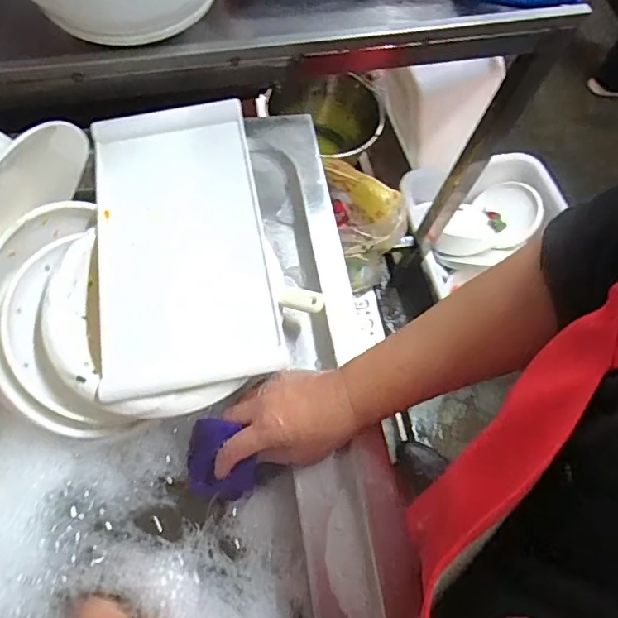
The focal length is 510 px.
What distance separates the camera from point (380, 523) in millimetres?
479

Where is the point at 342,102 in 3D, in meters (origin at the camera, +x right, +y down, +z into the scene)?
(0.090, -0.571, 1.374)

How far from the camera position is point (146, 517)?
0.507 meters

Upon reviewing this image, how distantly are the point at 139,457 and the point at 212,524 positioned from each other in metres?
0.096

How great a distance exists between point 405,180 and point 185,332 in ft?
3.393

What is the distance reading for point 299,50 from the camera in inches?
23.44

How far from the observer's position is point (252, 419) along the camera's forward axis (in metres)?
0.462

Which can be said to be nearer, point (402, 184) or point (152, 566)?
point (152, 566)

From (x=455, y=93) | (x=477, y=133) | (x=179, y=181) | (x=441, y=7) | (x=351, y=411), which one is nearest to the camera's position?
(x=351, y=411)

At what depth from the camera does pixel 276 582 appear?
0.502 metres

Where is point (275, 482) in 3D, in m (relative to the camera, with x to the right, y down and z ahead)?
(-0.034, 0.166, 0.517)

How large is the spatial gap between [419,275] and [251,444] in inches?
40.32

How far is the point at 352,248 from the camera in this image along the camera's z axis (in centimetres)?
106.9

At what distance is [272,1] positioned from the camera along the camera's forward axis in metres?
0.623

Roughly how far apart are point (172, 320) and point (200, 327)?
0.107 ft

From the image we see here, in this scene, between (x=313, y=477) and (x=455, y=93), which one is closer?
(x=313, y=477)

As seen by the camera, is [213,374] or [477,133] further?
[477,133]

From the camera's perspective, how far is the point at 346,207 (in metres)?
1.292

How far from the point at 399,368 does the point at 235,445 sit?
15.8 centimetres

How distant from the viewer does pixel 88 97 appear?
590 mm

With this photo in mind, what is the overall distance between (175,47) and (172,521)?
0.503m

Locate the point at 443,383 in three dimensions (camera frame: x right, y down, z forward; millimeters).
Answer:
(107, 58, 432)

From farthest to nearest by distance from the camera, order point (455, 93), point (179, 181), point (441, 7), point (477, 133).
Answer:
point (455, 93), point (477, 133), point (441, 7), point (179, 181)
